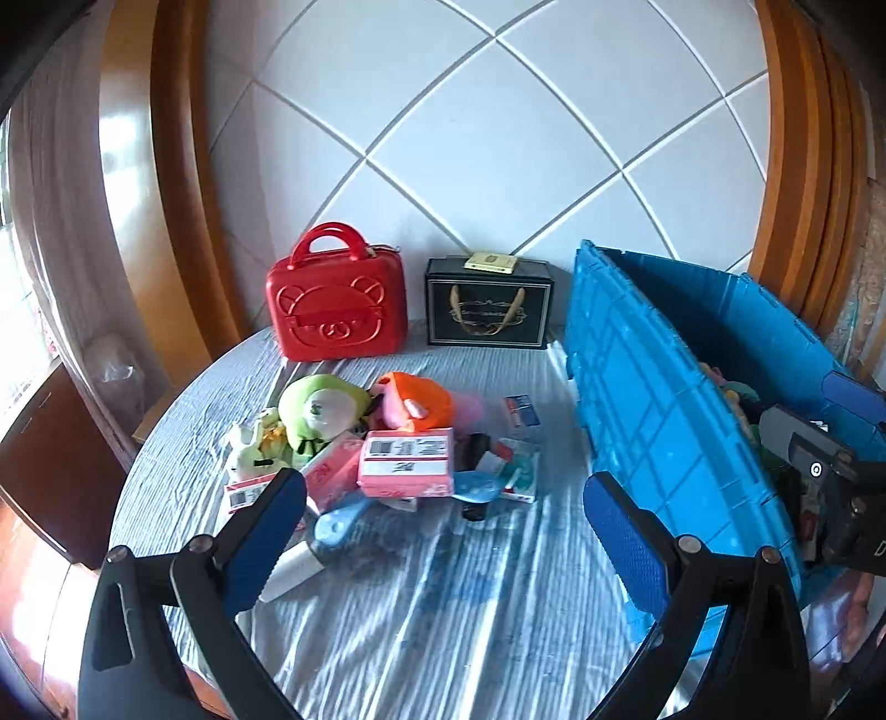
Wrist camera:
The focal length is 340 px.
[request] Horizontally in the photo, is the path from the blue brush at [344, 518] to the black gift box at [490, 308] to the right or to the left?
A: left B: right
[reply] B
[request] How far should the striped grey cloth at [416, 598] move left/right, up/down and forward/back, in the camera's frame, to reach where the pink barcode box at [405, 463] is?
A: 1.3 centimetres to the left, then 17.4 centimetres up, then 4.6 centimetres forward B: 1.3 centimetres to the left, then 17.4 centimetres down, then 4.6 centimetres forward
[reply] A
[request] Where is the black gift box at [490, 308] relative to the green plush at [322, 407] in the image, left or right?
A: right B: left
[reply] A
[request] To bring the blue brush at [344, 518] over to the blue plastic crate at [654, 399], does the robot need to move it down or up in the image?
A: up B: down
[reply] A
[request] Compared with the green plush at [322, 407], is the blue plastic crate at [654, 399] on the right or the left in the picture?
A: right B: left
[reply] A
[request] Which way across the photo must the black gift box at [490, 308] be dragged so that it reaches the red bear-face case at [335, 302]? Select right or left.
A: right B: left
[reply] B
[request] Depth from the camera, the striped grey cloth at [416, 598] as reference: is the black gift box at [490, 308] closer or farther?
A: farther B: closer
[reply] A
